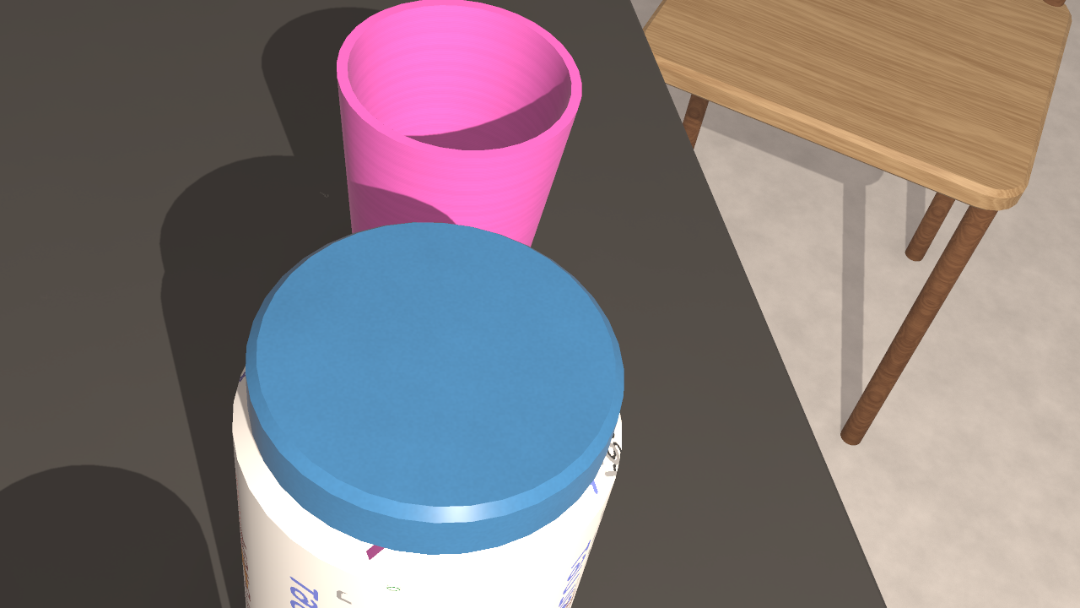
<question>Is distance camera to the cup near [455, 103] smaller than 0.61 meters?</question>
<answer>Yes.</answer>
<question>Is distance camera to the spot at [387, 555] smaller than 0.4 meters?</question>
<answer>Yes.</answer>
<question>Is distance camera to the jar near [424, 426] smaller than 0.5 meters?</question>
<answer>Yes.</answer>
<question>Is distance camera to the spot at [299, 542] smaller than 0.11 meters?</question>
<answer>No.</answer>
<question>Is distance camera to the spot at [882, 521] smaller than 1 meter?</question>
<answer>No.</answer>
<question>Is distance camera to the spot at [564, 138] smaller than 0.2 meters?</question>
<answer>No.</answer>
